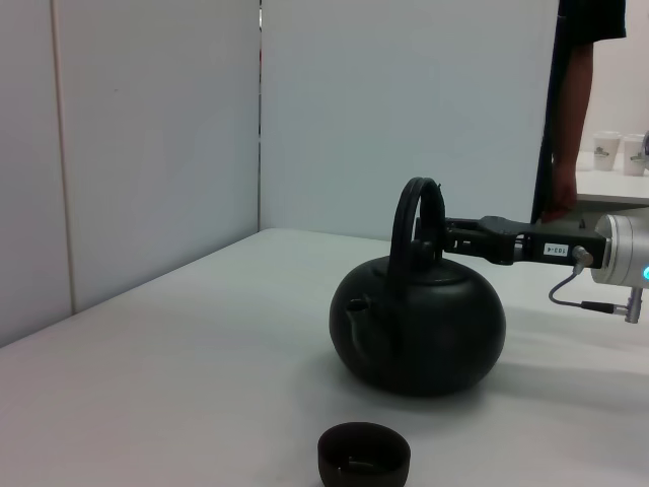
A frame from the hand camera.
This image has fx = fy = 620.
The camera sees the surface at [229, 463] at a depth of 37.5 cm.
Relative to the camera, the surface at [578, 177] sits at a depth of 199.5 cm.
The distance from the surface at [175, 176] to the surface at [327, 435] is 46.4 cm.
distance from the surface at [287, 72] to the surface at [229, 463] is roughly 64.9 cm
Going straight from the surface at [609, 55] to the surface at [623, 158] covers 39.1 cm.
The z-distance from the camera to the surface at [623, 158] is 210.1 cm.
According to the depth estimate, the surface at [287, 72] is 89.9 cm from the camera.
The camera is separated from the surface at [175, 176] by 73.9 cm.
